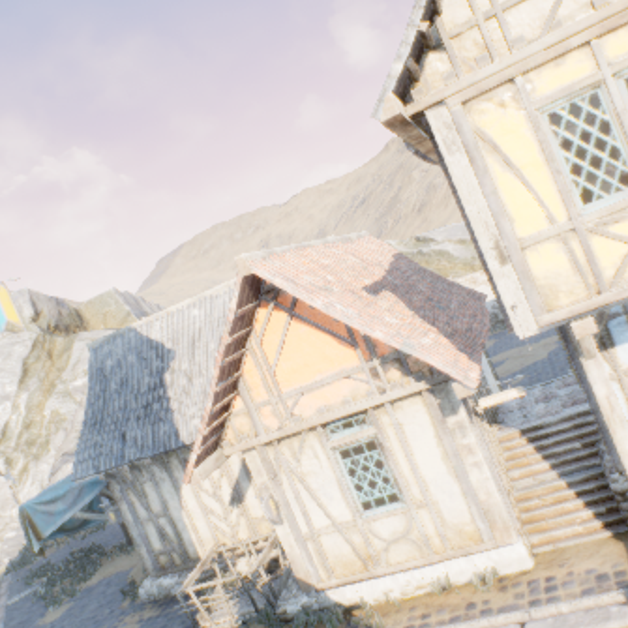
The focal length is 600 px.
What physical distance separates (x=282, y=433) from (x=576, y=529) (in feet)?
16.8

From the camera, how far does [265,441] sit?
10590mm

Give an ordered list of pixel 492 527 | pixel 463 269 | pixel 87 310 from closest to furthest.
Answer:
pixel 492 527
pixel 463 269
pixel 87 310

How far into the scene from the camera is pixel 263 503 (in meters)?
10.3

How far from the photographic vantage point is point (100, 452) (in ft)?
48.3

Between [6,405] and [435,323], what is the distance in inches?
1214

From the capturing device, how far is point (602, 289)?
22.9 ft

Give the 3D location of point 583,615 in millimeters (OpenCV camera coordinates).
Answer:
(3580, 3984, 7987)

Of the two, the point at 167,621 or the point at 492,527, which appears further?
the point at 167,621

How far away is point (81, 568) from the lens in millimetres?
19271

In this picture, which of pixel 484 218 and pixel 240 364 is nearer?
pixel 484 218

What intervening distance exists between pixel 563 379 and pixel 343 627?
23.2 feet

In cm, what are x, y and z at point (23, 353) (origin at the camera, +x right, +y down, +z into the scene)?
(-1747, 233, 3656)

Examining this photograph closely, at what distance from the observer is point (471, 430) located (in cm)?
974

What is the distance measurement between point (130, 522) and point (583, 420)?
10.8 m

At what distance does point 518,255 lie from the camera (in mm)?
7189

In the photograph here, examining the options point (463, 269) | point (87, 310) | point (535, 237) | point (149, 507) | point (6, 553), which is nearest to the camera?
point (535, 237)

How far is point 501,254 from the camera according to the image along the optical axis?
7.29m

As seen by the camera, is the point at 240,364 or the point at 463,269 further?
the point at 463,269

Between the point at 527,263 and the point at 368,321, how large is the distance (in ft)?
8.78

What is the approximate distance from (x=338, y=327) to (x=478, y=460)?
315 cm

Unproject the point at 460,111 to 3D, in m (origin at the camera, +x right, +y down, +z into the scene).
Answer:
(1.76, -2.43, 7.10)

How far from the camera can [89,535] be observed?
23562 mm
